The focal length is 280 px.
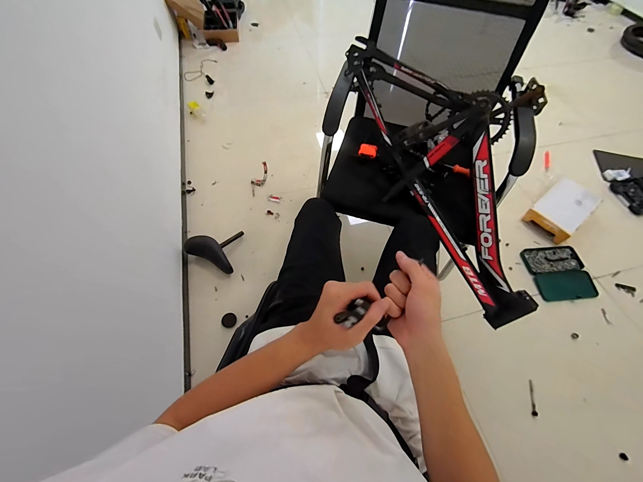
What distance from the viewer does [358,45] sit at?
0.758 metres

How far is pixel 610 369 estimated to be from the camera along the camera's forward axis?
3.300 feet

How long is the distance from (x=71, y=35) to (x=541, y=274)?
2041 mm

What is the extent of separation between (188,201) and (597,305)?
71.96 inches

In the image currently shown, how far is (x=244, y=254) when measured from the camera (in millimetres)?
1210

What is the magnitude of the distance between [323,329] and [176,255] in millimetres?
946

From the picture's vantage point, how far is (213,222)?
4.191 ft

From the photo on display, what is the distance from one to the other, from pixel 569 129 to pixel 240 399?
2453mm

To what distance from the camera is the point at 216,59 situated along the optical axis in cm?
199.1

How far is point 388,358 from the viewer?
49.0cm

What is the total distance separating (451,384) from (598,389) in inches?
43.36

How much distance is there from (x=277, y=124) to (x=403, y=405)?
5.184 ft

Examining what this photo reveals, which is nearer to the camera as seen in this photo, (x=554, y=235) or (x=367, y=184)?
(x=367, y=184)

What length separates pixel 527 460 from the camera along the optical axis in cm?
91.5

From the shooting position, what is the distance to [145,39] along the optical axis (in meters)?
1.357

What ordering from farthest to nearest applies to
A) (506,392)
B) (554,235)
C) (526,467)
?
(554,235), (506,392), (526,467)

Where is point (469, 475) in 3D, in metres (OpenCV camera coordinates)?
(0.175, 0.276, 0.326)

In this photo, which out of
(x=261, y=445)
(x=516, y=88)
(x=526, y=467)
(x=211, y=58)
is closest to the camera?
(x=261, y=445)

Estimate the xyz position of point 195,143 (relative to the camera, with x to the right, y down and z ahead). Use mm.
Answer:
(-707, -549, 1552)

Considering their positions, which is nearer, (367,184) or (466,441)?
(466,441)

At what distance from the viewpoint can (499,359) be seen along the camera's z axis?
42.18 inches

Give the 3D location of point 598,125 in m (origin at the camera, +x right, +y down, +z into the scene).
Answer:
(1.783, -0.740, 1.778)

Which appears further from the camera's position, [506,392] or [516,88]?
[506,392]
